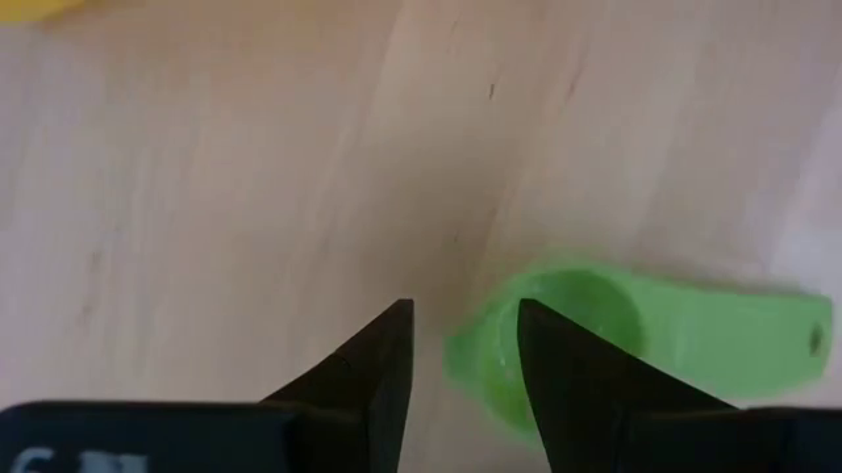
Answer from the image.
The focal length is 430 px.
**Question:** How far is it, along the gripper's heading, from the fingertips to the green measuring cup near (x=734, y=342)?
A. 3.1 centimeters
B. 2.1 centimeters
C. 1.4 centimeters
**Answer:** A

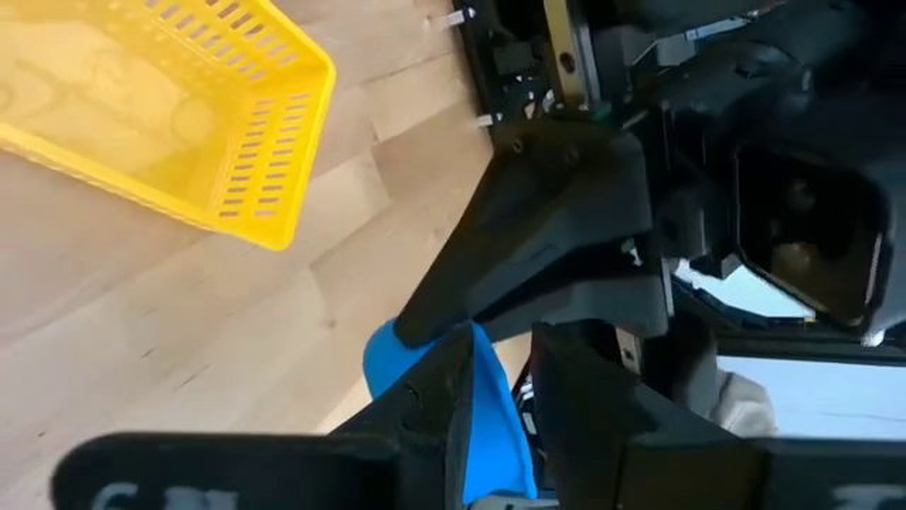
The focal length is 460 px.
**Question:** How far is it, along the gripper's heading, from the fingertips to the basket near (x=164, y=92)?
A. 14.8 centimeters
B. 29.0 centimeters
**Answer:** A

